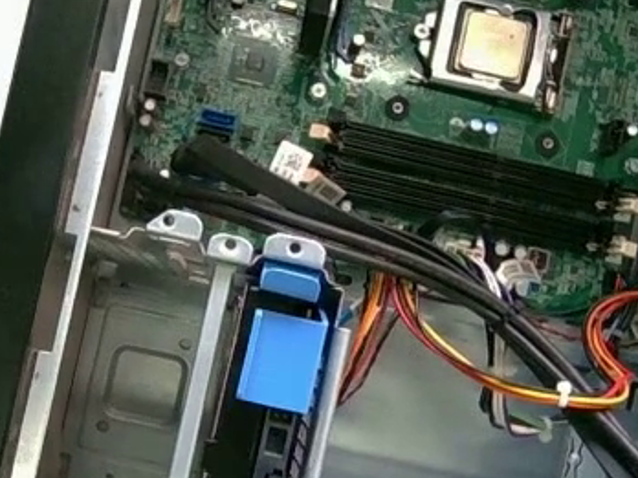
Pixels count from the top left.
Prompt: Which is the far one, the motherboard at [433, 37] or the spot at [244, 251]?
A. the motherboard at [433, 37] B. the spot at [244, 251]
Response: A.

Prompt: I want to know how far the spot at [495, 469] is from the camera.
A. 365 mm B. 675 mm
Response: A.

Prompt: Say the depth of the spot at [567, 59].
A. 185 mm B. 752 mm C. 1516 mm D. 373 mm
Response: D.

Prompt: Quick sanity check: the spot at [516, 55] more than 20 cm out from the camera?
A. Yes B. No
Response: A.

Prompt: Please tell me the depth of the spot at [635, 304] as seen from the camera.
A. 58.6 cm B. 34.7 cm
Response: B.

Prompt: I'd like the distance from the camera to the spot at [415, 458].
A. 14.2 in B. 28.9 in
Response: A.

